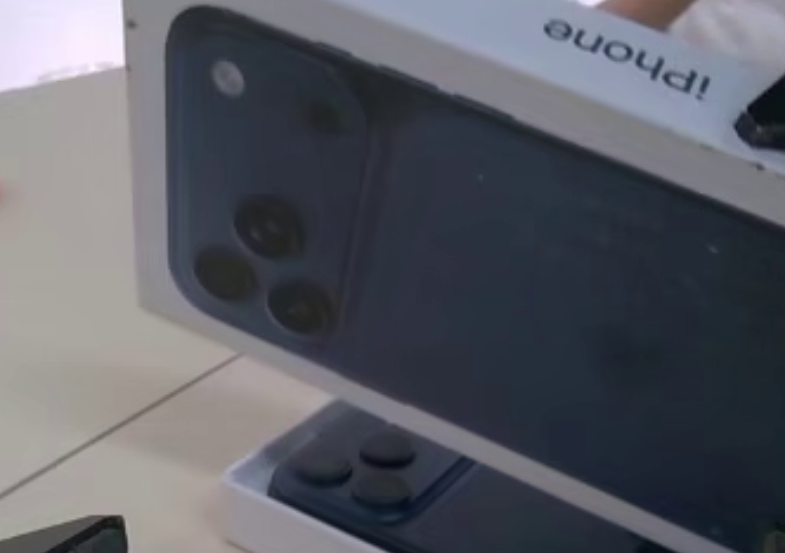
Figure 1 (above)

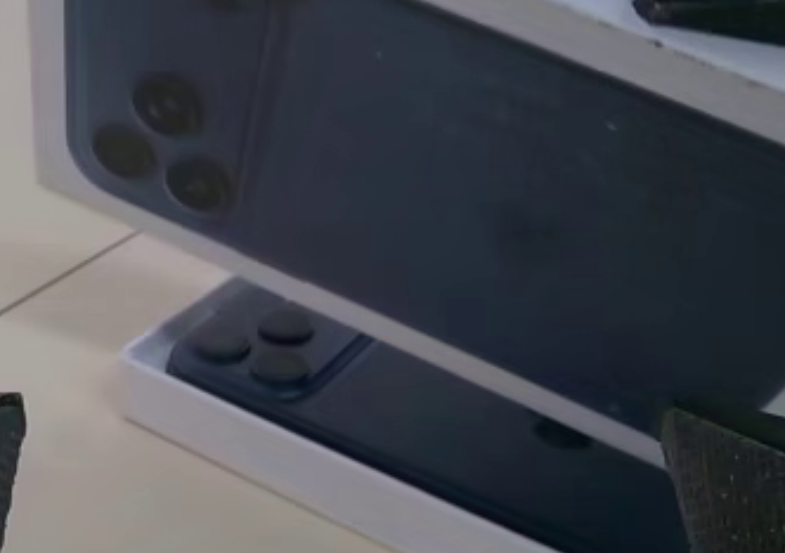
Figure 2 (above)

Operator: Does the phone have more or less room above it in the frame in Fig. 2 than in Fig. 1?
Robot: Less.
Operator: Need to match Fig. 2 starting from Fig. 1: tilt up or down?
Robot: Down.
